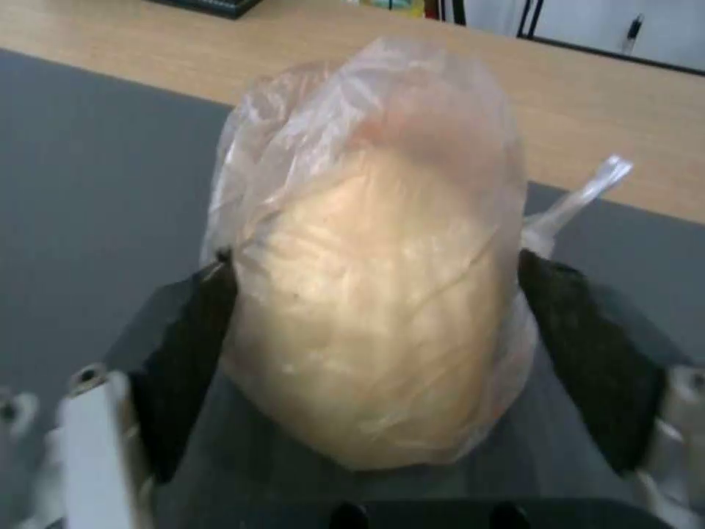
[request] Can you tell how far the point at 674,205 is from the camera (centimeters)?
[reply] About 21.1 centimeters from the camera.
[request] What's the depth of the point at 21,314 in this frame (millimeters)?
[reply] It's 118 millimeters away.
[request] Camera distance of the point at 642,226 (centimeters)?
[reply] 19.1 centimeters from the camera.
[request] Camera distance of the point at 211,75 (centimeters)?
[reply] Maybe 24.3 centimeters.
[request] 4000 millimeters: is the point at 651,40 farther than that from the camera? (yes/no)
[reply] No.
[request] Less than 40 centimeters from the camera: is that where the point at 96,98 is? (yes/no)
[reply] Yes.
